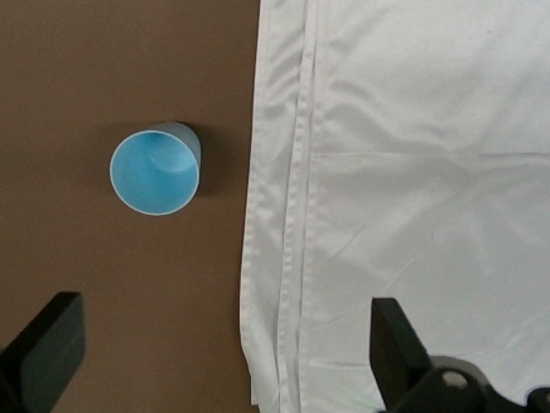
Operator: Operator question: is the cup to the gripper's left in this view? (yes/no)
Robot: yes
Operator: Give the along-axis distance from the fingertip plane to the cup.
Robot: 33.4 centimetres
